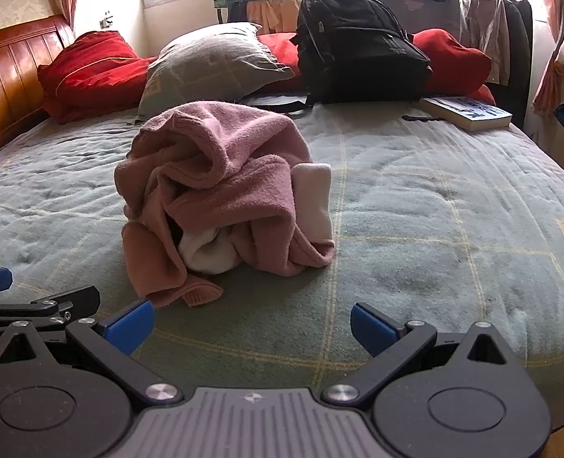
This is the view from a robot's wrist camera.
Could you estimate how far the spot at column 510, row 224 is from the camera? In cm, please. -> 33.7 cm
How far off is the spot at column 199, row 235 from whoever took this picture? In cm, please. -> 25.1 cm
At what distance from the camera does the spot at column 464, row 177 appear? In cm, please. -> 42.7 cm
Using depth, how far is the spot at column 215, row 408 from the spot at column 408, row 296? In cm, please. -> 25.4 cm
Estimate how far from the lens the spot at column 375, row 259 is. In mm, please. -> 301 mm
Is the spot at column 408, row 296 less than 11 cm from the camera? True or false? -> false
